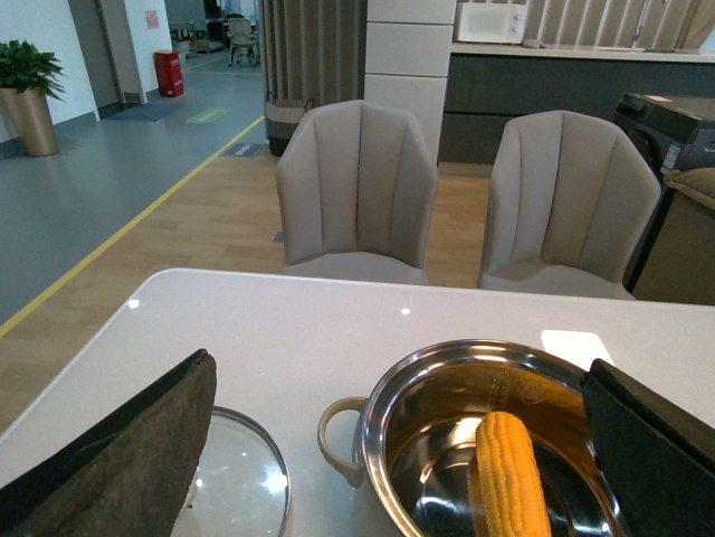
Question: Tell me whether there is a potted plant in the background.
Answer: Yes, there is a potted plant in the background.

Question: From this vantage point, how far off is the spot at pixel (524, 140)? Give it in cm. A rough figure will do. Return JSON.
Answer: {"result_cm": 124}

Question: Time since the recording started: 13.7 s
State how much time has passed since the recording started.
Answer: 13.7 s have passed since the recording started.

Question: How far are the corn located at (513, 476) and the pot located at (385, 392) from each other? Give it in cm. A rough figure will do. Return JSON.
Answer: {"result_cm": 12}

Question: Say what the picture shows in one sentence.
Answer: A shiny metal pot with an ear of corn in it sits on a white table beside a glass lid, with two chairs on the far side.

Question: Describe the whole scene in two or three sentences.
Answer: A white table holds a metal pot with a yellow ear of corn inside and a round glass lid next to it, and dark gripper fingers reach in from both sides. Two light upholstered chairs stand behind the table on a wood-look floor. Farther back there are cabinets with a counter, a curtain, a potted plant and a grey floor marked with a yellow line.

